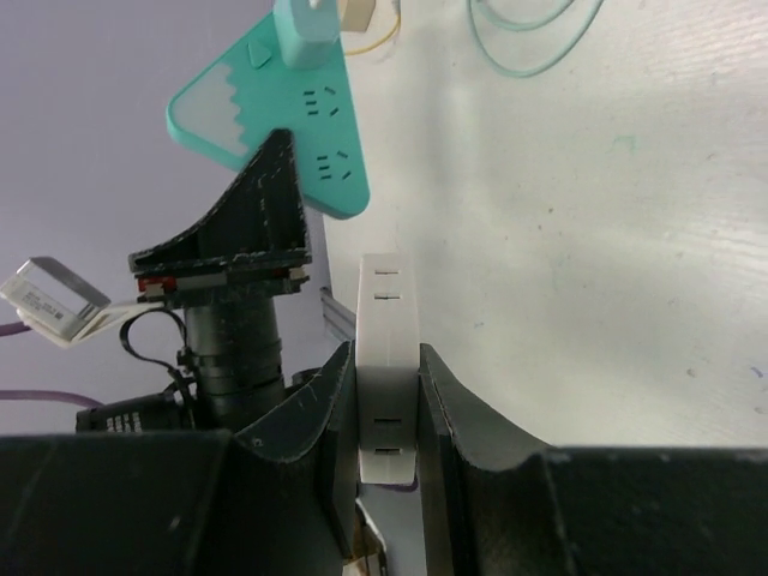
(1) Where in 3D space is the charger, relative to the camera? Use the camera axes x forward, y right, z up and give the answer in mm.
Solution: (256, -46, 145)
